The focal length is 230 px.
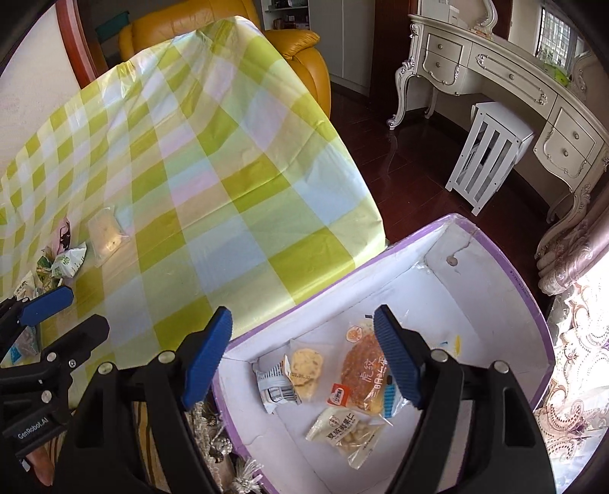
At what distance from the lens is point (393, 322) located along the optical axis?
0.093 metres

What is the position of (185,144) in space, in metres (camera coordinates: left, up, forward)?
(0.164, 0.146, 0.272)

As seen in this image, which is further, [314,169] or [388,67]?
[388,67]

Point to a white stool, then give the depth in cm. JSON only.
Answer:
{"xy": [487, 148], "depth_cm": 68.8}

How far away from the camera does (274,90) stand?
20.0 centimetres

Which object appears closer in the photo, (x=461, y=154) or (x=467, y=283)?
(x=467, y=283)

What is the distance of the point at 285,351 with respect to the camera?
273mm

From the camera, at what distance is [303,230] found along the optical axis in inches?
7.70

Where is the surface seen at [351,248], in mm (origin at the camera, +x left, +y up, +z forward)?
(-38, 2, 186)

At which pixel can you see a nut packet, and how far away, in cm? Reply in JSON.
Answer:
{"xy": [344, 423], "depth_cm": 21.7}

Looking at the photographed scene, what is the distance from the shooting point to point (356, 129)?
1.320 meters

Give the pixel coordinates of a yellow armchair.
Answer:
(201, 14)

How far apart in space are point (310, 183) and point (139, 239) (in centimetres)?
18.8

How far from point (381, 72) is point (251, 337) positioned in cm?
164.2

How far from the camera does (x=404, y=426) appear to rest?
206 millimetres

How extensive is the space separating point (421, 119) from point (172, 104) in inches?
67.04

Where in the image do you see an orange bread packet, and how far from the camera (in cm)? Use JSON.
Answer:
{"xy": [363, 371], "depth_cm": 21.4}

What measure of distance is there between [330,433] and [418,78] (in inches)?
66.68

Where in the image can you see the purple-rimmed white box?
(506, 274)

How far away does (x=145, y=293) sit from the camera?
0.174m

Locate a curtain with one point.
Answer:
(571, 247)

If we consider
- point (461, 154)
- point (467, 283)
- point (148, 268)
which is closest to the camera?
point (148, 268)

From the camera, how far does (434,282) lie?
30.5 centimetres
